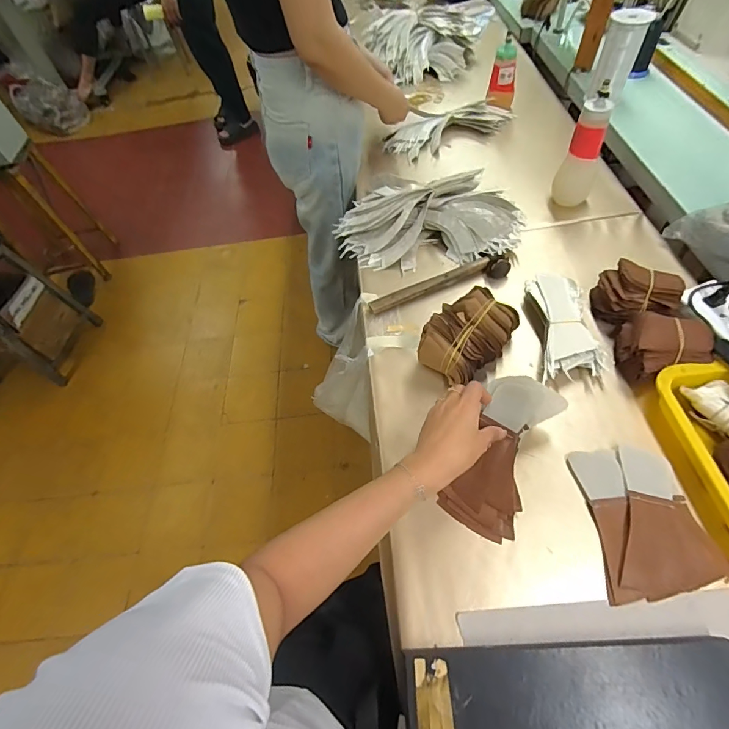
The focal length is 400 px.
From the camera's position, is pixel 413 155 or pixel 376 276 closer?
pixel 376 276

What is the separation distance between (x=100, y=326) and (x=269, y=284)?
71.7 centimetres

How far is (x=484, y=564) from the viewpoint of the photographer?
449mm

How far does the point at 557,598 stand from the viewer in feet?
1.39

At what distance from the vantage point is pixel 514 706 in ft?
1.18

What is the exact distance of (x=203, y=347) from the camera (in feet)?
5.29

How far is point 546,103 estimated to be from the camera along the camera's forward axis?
3.238 ft

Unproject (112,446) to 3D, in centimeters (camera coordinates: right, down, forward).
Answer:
(-84.7, 27.3, 135.8)

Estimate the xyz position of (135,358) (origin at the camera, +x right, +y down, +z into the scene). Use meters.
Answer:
(-0.904, -0.025, 1.600)

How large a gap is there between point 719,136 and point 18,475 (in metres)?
2.14

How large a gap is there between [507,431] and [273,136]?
735 mm

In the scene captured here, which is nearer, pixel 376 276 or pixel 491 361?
pixel 491 361

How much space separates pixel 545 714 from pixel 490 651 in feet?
0.20

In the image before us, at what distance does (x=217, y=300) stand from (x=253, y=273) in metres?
0.20

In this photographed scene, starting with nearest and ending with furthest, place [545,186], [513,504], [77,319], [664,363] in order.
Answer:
[513,504] → [664,363] → [545,186] → [77,319]

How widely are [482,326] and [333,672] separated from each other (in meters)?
0.45

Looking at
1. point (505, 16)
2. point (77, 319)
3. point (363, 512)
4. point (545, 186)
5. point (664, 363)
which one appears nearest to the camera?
point (363, 512)

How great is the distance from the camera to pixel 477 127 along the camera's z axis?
0.95 metres

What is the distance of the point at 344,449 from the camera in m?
1.30

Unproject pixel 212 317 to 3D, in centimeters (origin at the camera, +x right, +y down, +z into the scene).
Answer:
(-63.9, -19.9, 170.5)

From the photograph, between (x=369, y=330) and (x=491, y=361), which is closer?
(x=491, y=361)

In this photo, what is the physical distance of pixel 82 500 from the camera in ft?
4.12

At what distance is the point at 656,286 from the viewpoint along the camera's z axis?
56.2 cm
